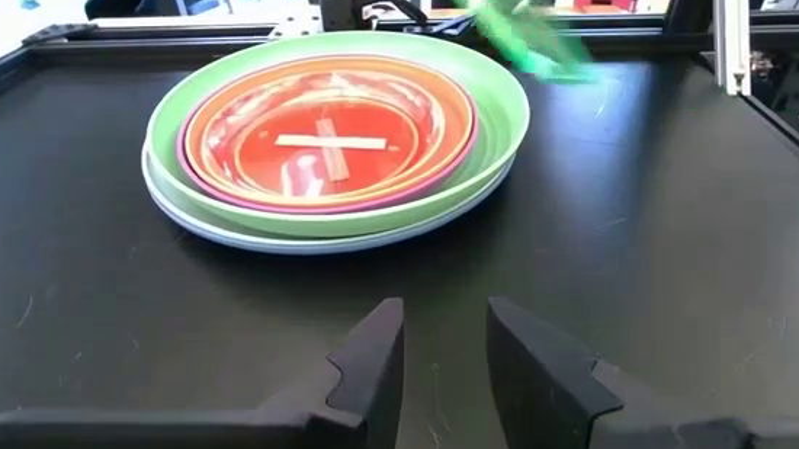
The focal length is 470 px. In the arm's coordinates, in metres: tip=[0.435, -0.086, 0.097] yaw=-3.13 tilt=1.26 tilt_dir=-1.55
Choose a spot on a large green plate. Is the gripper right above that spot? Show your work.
Large green plate: at (496, 121)
Where the gripper would land: below the picture
Gap right in the picture ≈ 0.057 m
Gap up in the picture ≈ 0.239 m
Picture right, in the arm's axes = (cos(yaw), sin(yaw)) = (cos(-3.13), sin(-3.13)) = (-1.000, -0.012)
Picture up, in the arm's axes = (-sin(yaw), cos(yaw)) = (0.012, -1.000)
Move = gap right × picture right + gap up × picture up = 0.057 × (-1.000, -0.012) + 0.239 × (0.012, -1.000) = (-0.054, -0.240) m
New position = tip + move = (0.435, -0.086) + (-0.054, -0.240) = (0.381, -0.326) m
Distance to move = √((-0.054)² + (-0.240)²) = 0.246 m
Lined up (within 0.02 m)? 0.246 ≥ 0.02, so no
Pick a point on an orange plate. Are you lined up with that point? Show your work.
Orange plate: at (330, 128)
Where the gripper would land: below the picture
Gap right in the picture ≈ -0.065 m
Gap up in the picture ≈ 0.256 m
Picture right, in the arm's axes = (cos(yaw), sin(yaw)) = (cos(-3.13), sin(-3.13)) = (-1.000, -0.012)
Picture up, in the arm's axes = (-sin(yaw), cos(yaw)) = (0.012, -1.000)
Move = gap right × picture right + gap up × picture up = -0.065 × (-1.000, -0.012) + 0.256 × (0.012, -1.000) = (0.068, -0.255) m
New position = tip + move = (0.435, -0.086) + (0.068, -0.255) = (0.503, -0.341) m
Distance to move = √(0.068² + (-0.255)²) = 0.264 m
Lined up (within 0.02 m)? 0.264 ≥ 0.02, so no
